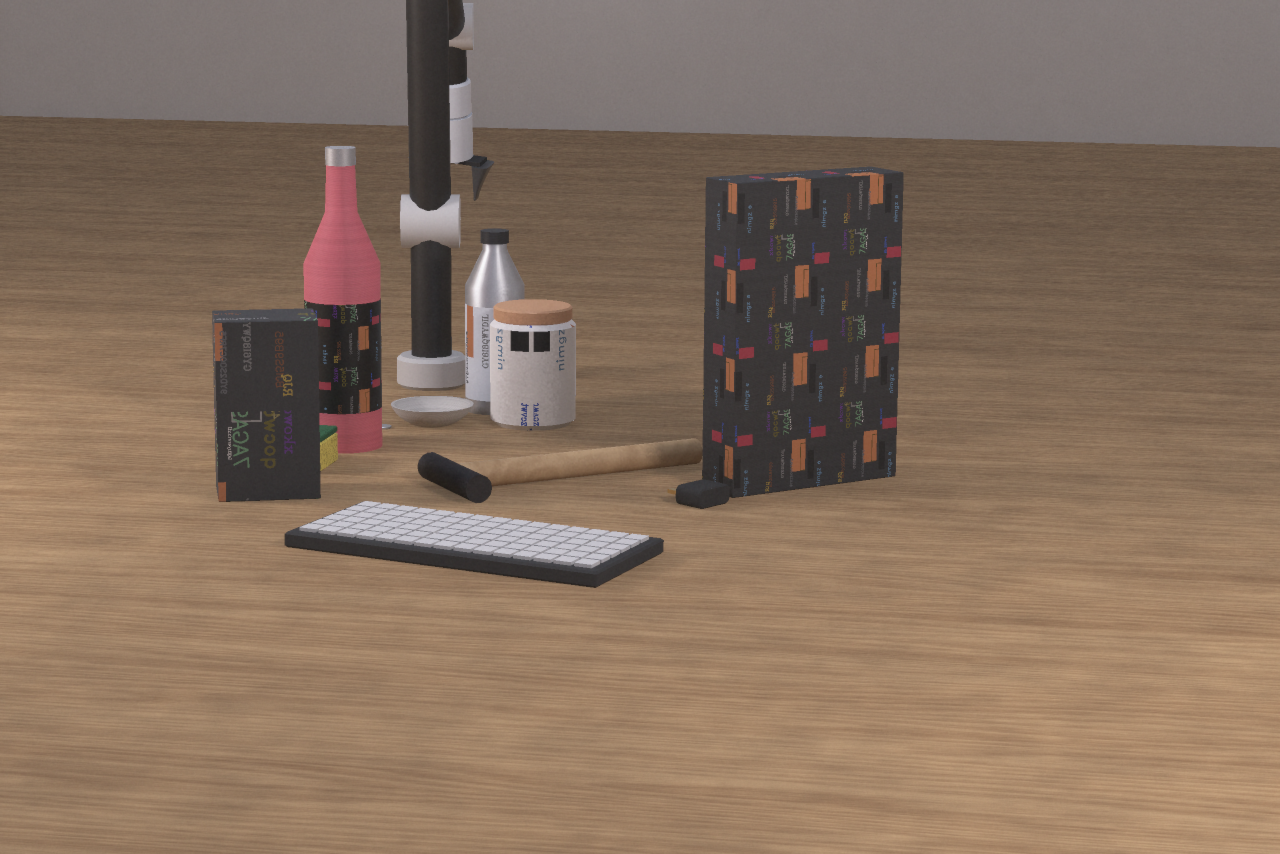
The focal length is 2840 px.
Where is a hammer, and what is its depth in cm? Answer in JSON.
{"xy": [553, 466], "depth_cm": 269.8}
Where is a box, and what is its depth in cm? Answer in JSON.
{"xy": [801, 328], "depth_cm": 265.1}
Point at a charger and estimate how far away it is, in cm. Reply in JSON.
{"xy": [701, 494], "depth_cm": 259.6}
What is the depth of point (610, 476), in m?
2.731
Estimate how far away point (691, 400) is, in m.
3.100
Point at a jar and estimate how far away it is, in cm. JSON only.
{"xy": [532, 365], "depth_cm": 291.7}
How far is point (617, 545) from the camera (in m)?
2.398
